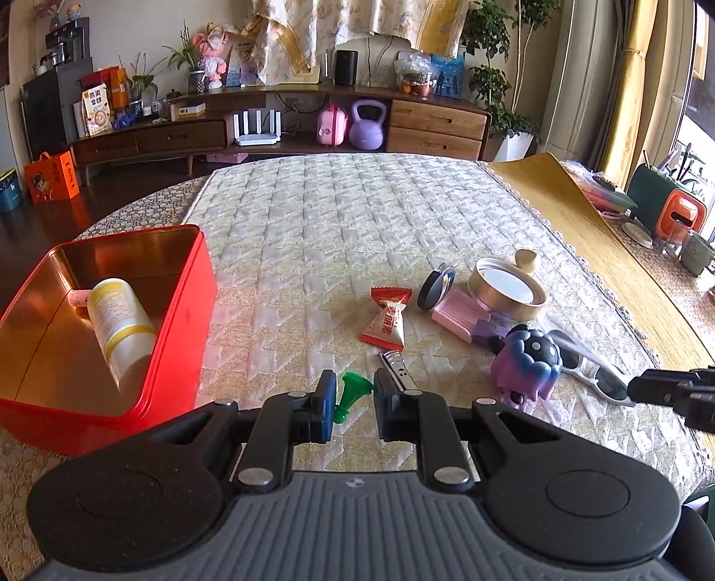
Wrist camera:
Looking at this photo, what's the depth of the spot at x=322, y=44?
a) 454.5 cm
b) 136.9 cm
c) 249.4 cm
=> b) 136.9 cm
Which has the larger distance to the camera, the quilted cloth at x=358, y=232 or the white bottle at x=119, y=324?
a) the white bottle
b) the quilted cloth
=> b) the quilted cloth
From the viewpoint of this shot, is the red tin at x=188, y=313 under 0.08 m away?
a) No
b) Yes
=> a) No
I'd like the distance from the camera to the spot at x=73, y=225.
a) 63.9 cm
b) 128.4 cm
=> b) 128.4 cm
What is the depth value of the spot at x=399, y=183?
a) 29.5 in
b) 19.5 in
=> b) 19.5 in
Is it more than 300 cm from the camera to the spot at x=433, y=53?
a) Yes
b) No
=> b) No
